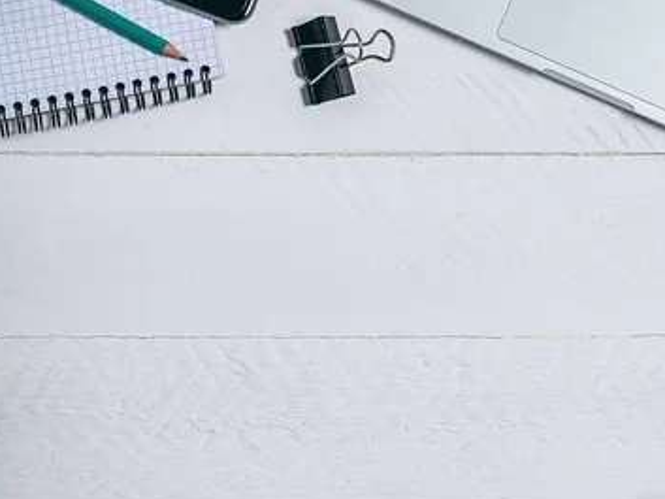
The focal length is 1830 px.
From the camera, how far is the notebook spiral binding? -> 934 millimeters
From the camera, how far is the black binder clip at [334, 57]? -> 930 millimeters
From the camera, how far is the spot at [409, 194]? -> 944 millimeters
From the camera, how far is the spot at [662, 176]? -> 944 millimeters
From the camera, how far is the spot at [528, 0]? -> 919 millimeters
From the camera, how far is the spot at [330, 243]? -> 944 millimeters
